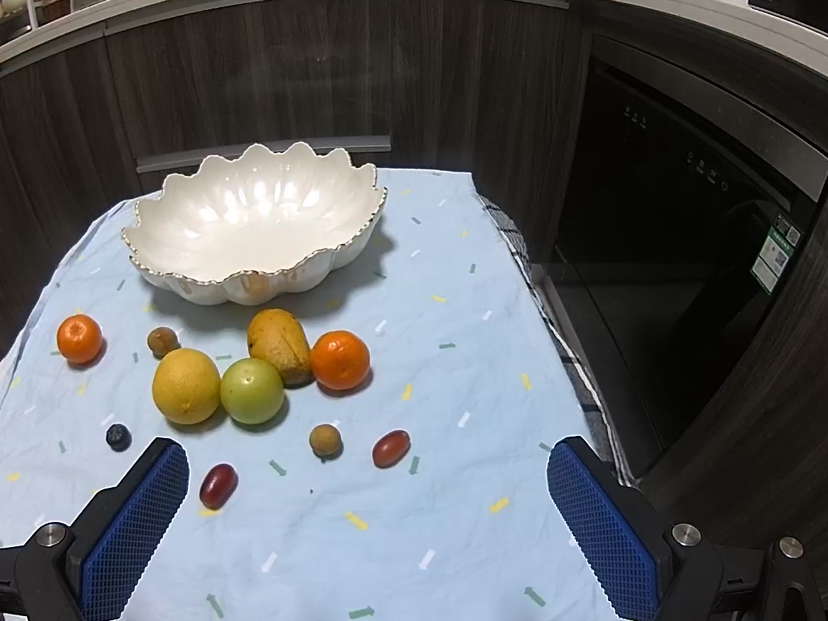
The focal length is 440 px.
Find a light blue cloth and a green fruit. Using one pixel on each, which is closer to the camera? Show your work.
Light blue cloth: pixel (397, 535), depth ≈ 24.9 cm
Green fruit: pixel (253, 390), depth ≈ 29.4 cm
Comparison: 24.9 < 29.4
Answer: light blue cloth
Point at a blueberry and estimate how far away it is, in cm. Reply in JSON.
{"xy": [117, 436], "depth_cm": 29.0}
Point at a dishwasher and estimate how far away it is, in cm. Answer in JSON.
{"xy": [682, 250], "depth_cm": 51.8}
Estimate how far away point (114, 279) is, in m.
0.45
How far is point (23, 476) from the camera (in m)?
0.26
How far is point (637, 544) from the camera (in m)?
0.06
